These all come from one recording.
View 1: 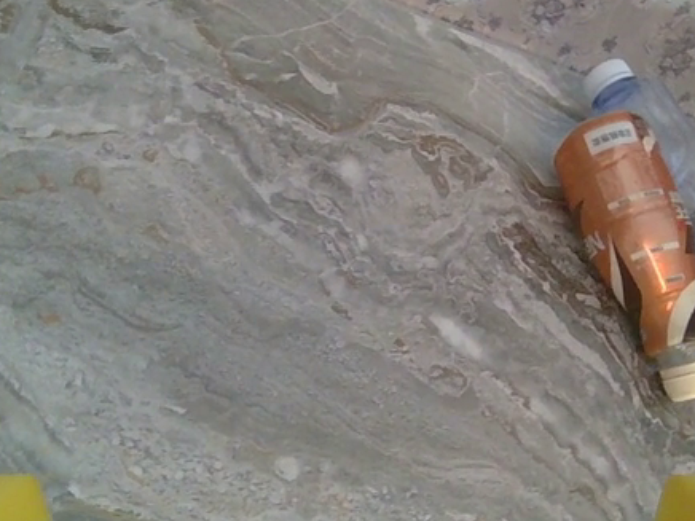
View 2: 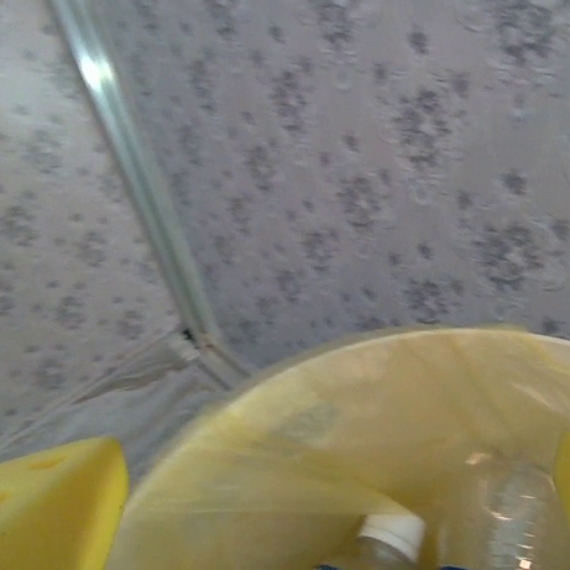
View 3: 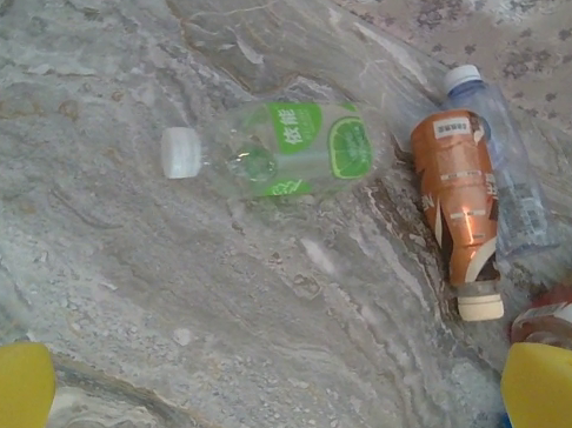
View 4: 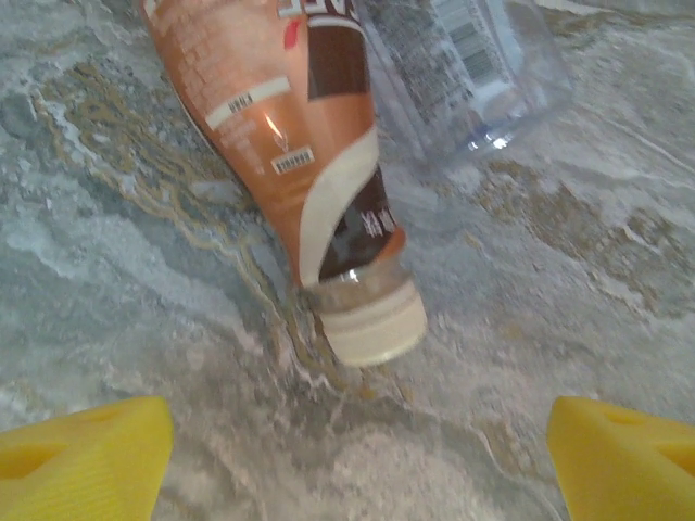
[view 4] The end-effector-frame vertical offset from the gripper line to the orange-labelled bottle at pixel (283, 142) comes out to 5.2 cm up.
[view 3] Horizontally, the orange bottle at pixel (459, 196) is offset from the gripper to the right.
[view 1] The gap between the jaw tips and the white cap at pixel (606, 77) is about 41.4 cm.
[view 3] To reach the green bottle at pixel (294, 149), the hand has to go right.
